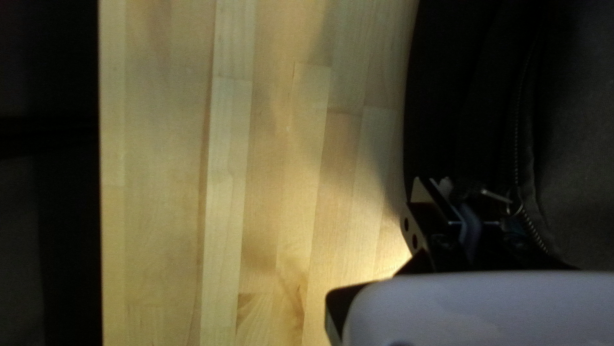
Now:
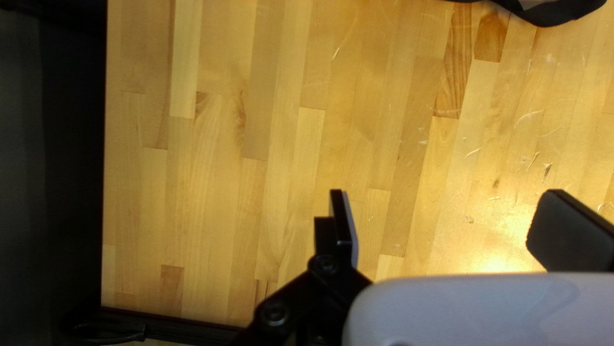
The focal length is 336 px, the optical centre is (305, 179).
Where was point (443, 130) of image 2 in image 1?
hidden
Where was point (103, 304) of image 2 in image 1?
out of view
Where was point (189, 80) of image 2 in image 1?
[229, 284]
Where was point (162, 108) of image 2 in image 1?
[192, 321]
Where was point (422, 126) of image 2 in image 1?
hidden
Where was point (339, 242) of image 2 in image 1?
on the gripper
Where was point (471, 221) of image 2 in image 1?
out of view
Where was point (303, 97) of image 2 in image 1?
hidden
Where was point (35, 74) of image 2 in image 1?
out of view
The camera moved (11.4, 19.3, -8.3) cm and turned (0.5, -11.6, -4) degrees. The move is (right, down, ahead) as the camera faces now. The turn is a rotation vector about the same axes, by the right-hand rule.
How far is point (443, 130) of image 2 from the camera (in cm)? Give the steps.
Same point in image 1: hidden, so can't triangulate
Depth ~ 35.8 cm
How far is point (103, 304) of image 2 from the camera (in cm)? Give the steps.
Same point in image 1: out of view, so can't triangulate
Depth ~ 42.0 cm
